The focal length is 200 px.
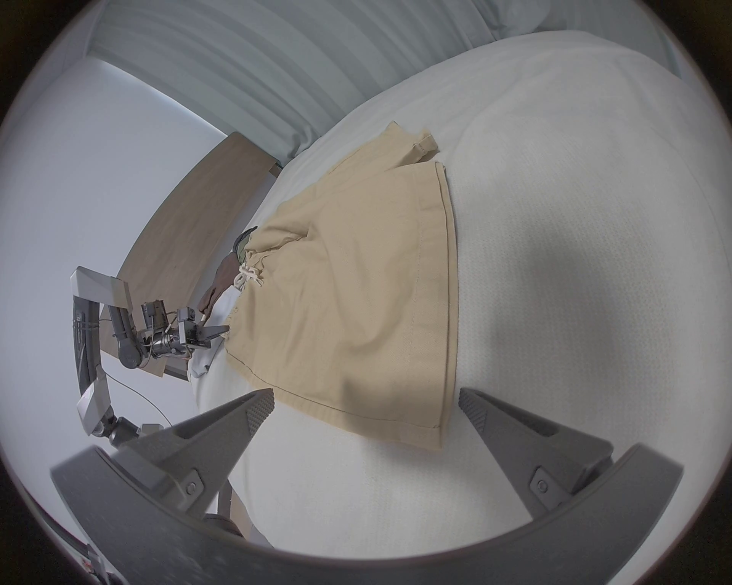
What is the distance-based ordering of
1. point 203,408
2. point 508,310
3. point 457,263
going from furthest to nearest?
point 203,408, point 457,263, point 508,310

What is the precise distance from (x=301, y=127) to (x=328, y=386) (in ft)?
4.72

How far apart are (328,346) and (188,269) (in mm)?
1056

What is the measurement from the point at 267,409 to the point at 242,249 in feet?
1.89

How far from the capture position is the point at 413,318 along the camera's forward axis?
12.4 cm

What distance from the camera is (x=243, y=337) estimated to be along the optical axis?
0.30 meters

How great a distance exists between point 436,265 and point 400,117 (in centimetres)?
41.4

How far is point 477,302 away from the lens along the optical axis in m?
0.10

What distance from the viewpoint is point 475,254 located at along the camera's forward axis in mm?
115

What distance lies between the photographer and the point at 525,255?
0.09 m

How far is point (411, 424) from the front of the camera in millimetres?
99

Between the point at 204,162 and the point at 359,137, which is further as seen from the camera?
the point at 204,162

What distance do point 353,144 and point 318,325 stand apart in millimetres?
469

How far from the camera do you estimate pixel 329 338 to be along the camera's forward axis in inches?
6.82

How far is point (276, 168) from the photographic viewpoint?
1194 millimetres

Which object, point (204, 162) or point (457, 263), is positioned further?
point (204, 162)

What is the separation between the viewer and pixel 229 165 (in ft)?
3.12

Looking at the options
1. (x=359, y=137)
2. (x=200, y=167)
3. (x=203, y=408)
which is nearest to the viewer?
(x=203, y=408)

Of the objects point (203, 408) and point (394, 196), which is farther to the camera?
point (203, 408)

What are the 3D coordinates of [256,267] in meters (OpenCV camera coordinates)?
(-0.232, -0.056, 0.389)

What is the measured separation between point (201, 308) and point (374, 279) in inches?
26.58

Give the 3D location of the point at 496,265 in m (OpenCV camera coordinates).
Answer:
(0.078, -0.017, 0.104)

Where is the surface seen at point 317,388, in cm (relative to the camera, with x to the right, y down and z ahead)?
(-4.1, 8.0, 15.7)
